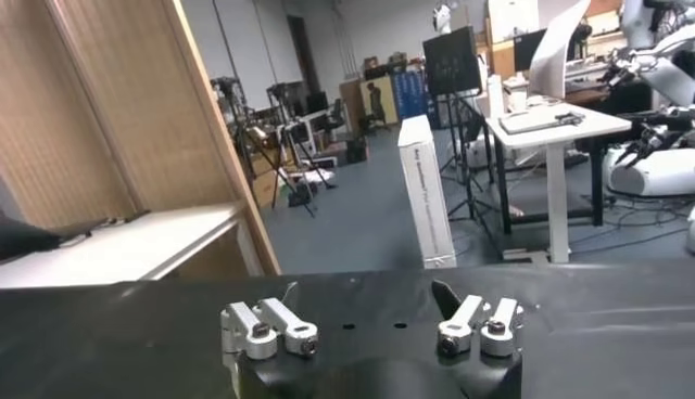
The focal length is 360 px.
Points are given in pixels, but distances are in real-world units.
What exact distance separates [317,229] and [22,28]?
2209mm

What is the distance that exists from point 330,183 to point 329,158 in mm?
901

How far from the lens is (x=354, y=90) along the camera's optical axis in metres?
6.57

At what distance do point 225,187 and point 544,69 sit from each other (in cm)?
202.2

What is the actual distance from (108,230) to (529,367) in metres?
1.64

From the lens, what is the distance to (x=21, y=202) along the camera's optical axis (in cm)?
182.5

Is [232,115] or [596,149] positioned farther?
[232,115]

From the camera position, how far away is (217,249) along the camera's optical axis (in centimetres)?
162.1

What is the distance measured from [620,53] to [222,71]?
17.694 ft

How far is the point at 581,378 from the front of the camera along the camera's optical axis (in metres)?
0.35

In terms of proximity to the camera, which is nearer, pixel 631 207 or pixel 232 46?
pixel 631 207

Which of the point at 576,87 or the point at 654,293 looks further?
the point at 576,87

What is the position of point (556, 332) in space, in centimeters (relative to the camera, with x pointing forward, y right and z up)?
(41.0, 24.0, -14.6)

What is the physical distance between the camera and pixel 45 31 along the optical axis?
1859mm

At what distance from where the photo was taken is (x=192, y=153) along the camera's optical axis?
1667 millimetres

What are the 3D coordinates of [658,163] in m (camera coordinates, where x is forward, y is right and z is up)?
(2.170, 1.896, 0.265)

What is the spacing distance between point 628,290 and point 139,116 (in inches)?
73.20

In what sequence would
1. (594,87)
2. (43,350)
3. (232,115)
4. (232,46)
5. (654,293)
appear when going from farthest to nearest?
1. (232,46)
2. (232,115)
3. (594,87)
4. (43,350)
5. (654,293)

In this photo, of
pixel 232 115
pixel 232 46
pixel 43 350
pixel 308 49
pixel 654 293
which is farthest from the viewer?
pixel 308 49

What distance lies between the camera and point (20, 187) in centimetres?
181.4

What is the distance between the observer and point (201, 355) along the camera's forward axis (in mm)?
531

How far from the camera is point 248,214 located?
136.5 cm

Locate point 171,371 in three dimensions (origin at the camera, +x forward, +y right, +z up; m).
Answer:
(0.513, -0.257, -0.239)
